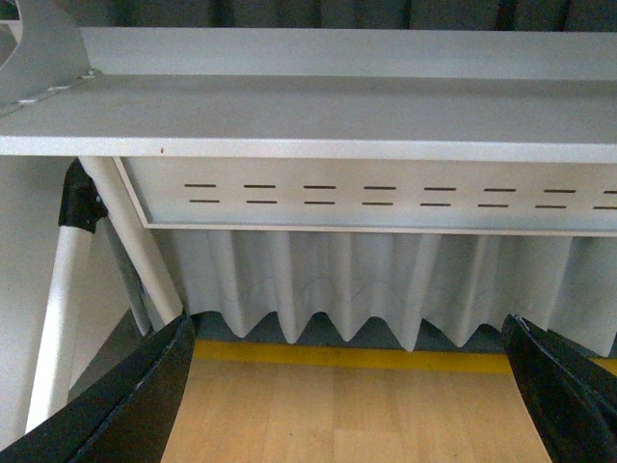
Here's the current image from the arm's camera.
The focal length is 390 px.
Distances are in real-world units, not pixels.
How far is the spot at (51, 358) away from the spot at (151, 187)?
25.1 cm
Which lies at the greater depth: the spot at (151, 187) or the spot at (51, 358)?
the spot at (151, 187)
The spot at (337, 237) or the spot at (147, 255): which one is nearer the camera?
the spot at (147, 255)
